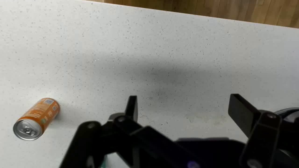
The breadth of the orange can at (37, 118) is about six centimetres.
The range from the camera to the orange can at (37, 118) is thirty-six centimetres.
